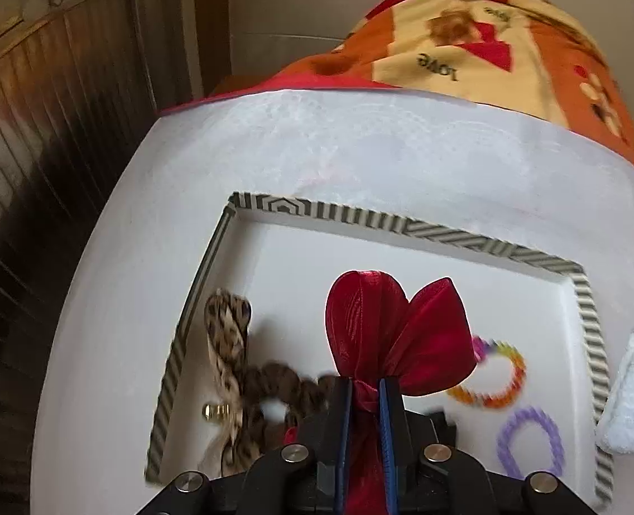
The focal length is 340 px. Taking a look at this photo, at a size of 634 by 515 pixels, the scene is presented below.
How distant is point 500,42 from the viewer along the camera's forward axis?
1.197 feet

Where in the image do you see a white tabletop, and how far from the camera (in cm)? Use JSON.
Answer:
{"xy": [368, 147], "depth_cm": 32.3}

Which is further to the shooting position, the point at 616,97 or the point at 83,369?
the point at 616,97

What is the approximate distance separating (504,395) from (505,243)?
128 mm

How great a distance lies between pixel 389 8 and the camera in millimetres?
428

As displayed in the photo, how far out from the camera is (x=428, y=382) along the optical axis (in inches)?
5.11

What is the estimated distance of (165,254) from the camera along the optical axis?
0.277 meters

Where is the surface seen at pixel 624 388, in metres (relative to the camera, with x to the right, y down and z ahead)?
(0.175, 0.071, 0.127)

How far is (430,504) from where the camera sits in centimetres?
5.8

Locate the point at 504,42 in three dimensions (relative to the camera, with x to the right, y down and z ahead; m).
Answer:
(0.250, -0.322, 0.370)

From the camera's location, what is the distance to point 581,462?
17.9 centimetres

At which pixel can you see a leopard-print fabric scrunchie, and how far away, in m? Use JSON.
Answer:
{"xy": [256, 387], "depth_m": 0.204}

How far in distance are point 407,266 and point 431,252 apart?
2.9 centimetres

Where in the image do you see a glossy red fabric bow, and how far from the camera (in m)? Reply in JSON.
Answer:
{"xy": [395, 337], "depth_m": 0.131}

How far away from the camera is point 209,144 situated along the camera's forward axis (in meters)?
0.334

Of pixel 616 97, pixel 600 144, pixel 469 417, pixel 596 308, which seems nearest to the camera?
pixel 469 417

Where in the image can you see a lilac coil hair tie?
(529, 440)

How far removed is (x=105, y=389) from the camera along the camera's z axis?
0.691 feet

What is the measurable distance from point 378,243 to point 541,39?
1.615 feet

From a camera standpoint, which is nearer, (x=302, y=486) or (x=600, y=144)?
(x=302, y=486)

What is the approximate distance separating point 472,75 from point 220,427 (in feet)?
1.471

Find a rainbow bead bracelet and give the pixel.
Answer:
(496,376)
